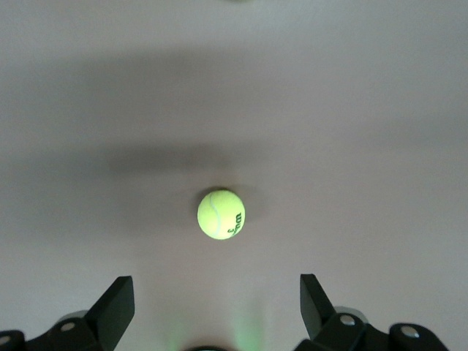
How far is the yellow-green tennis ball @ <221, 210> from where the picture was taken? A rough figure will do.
Approximately 14 in
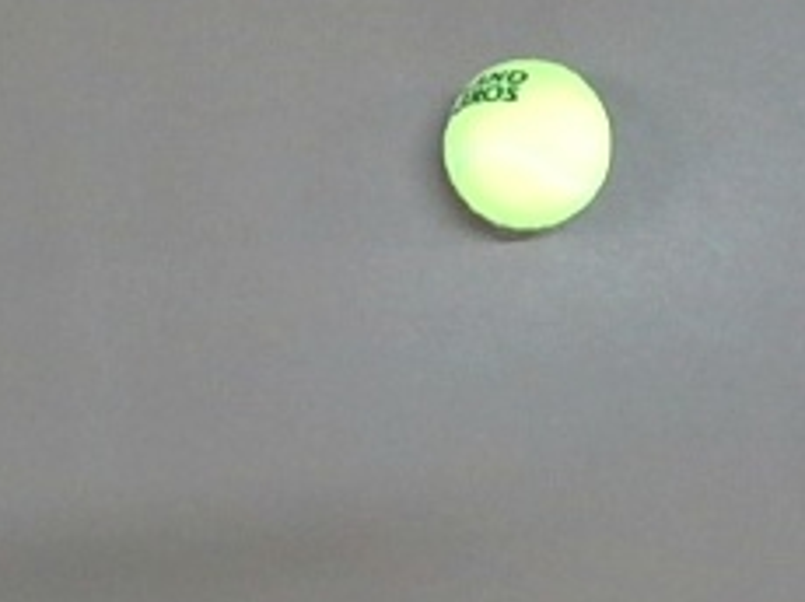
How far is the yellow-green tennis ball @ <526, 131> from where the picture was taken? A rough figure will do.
Approximately 20 in
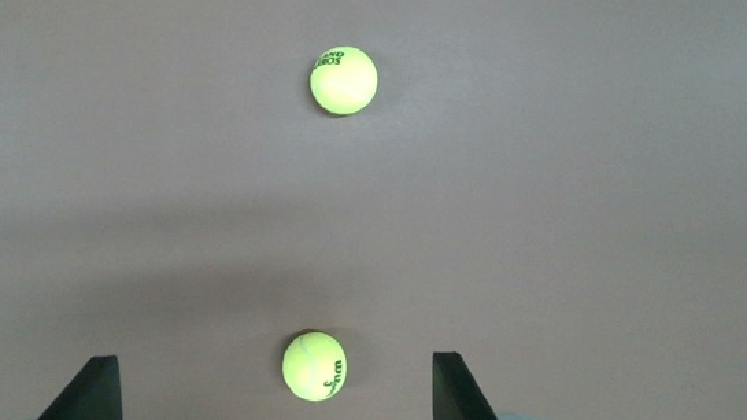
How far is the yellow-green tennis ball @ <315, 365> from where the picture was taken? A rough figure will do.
Approximately 20 in
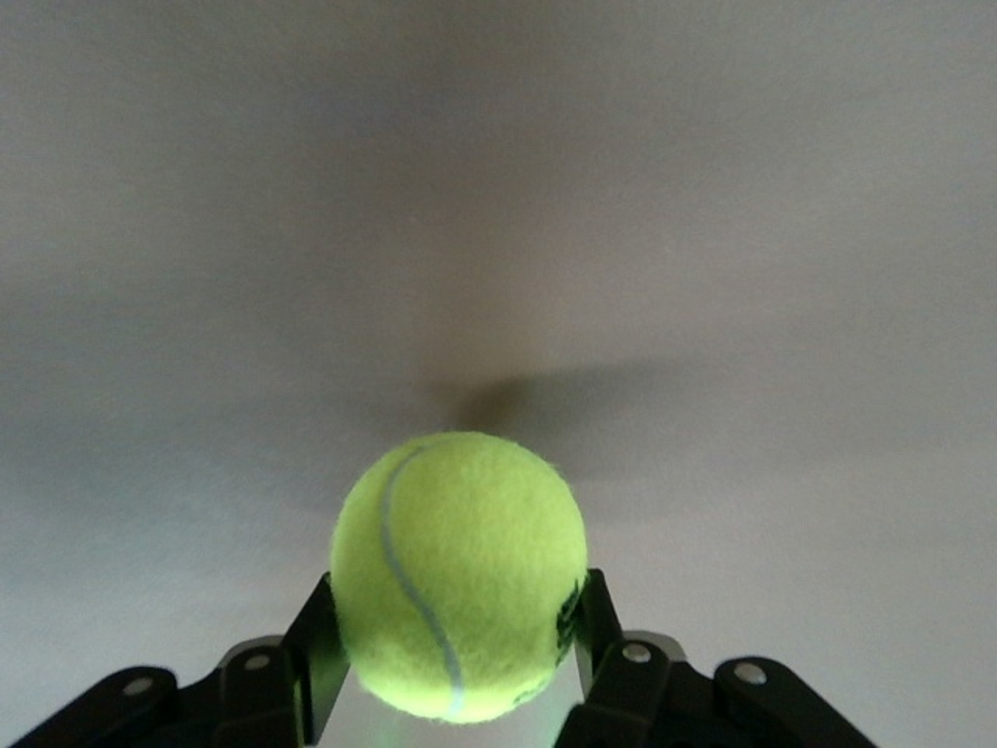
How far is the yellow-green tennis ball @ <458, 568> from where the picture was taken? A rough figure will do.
Approximately 4 in
